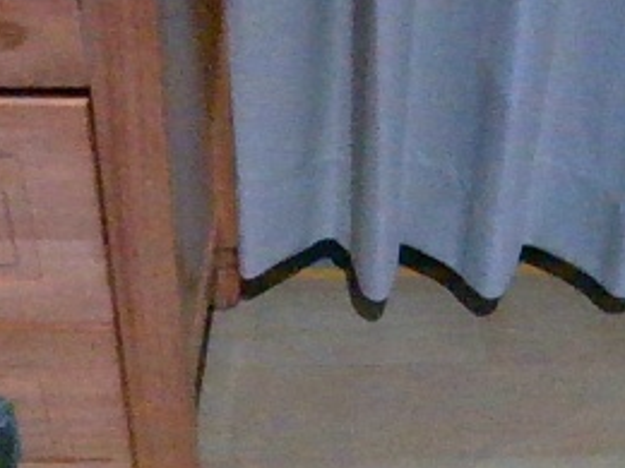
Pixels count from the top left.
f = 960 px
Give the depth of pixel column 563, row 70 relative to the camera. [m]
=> 0.878 m.
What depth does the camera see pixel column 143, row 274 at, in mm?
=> 529 mm.
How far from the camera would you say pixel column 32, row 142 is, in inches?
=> 19.5 in.
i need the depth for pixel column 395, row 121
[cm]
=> 87.3 cm.
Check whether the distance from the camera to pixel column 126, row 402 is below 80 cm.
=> Yes.
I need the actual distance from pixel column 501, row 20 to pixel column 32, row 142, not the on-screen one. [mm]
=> 477 mm.
